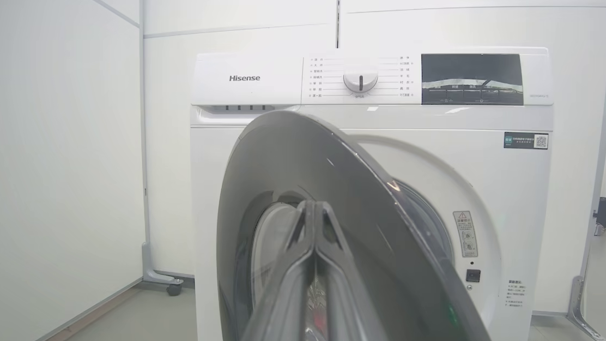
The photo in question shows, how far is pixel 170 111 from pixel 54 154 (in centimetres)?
38.7

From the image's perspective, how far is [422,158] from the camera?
15.38 inches

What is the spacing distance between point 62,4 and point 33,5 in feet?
0.276

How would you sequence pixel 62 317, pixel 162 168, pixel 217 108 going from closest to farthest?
pixel 217 108 → pixel 62 317 → pixel 162 168

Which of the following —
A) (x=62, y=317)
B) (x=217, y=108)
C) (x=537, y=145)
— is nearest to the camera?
(x=537, y=145)

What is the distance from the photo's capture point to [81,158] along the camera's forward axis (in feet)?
2.735

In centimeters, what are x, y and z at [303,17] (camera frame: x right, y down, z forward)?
(0.5, -51.6, 90.8)

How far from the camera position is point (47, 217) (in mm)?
749

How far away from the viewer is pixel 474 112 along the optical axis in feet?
1.161

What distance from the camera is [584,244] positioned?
2.933 ft

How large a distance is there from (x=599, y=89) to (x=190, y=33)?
1423 mm

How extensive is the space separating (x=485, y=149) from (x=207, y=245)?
1.505 ft

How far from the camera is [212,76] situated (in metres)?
0.430

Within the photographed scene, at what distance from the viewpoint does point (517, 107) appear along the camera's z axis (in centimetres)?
34.3

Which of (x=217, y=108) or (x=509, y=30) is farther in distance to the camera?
(x=509, y=30)

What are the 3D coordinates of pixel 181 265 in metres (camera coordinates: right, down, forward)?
(-0.487, 0.384, 1.077)

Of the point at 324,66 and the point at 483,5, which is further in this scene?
the point at 483,5

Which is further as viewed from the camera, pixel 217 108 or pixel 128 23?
pixel 128 23

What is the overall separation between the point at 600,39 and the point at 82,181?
1723mm

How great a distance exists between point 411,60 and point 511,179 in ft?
0.714

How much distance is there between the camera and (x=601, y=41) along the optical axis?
79.2 centimetres

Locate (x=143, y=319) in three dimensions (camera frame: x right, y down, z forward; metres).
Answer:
(-0.530, 0.498, 0.873)

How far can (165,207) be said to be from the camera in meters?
1.065
